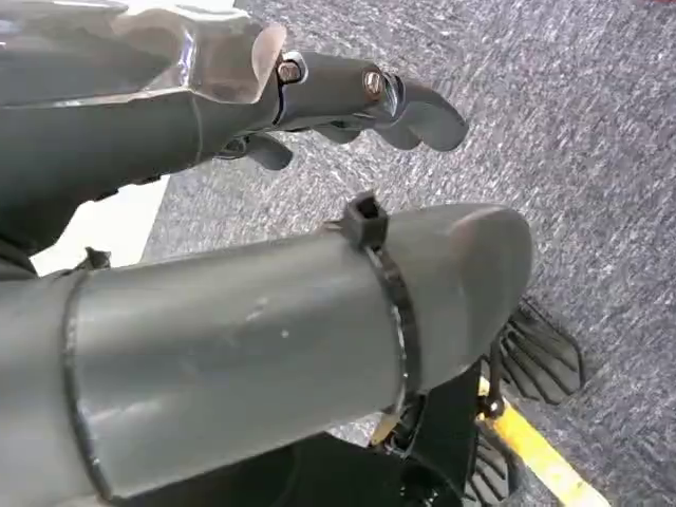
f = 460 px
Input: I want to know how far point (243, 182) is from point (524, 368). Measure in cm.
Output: approx. 71.1 cm
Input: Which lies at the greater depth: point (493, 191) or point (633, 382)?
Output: point (493, 191)
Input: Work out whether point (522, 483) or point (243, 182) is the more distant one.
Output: point (243, 182)
